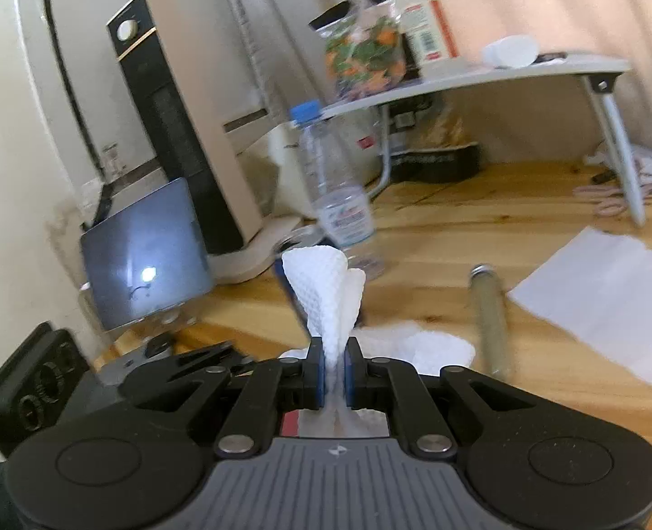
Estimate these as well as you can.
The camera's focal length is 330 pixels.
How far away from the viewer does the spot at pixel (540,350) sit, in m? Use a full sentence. From the lens, the spot at pixel (540,350) is about 0.23 m away.
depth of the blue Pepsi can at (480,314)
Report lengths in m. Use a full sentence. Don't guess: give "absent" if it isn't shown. absent
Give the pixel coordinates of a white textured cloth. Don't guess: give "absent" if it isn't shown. (329,287)
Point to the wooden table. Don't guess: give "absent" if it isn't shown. (469,214)
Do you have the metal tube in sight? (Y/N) Y.
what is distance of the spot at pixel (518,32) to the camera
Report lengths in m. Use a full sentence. The estimated depth of the spot at pixel (518,32) from the camera is 0.39 m.
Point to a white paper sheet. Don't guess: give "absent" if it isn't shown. (605,300)
